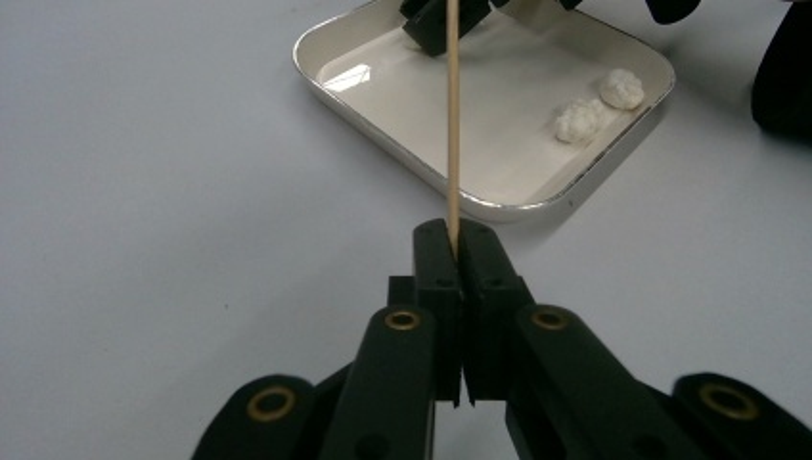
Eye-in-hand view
Determine the vector, in centimeters, from the camera's origin to the cotton ball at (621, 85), with components along x forward, y right, z up.
=> (20.8, 10.8, 7.3)
